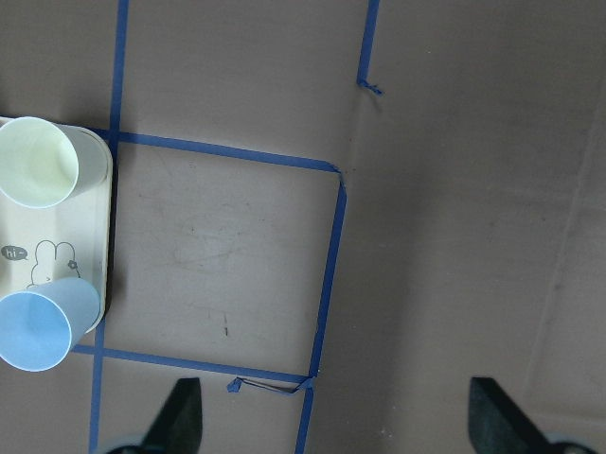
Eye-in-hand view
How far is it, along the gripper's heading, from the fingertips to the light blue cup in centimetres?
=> 28.9 centimetres
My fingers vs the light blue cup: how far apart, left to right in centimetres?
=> left 28.7 centimetres
